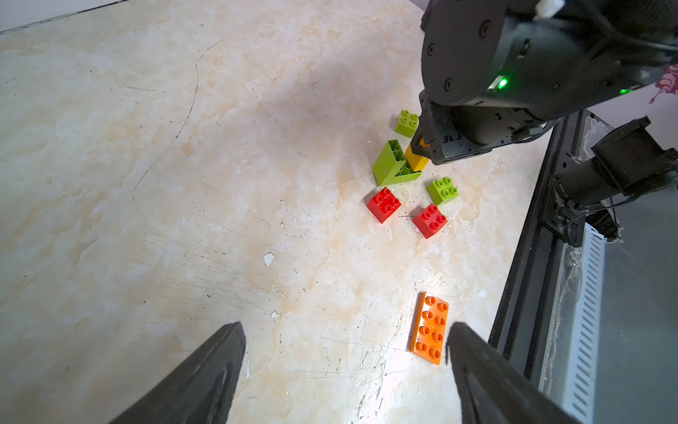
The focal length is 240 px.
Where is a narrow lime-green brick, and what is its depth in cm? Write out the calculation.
Location: (441, 189)
Opposite edges: (430, 196), (453, 185)
Span in the image = √((453 − 430)² + (196 − 185)²) = 25 px
Real span ≈ 3.7 cm
Depth = focal length × real span ÷ span in the image = 240 × 3.7 ÷ 25 = 35.5 cm
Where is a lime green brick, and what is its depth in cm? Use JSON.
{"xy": [392, 168], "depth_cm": 30.2}
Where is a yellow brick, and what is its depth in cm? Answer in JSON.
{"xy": [417, 161], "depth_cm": 31.6}
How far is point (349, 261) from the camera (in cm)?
28.6
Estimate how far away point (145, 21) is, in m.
0.368
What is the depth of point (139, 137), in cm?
28.8
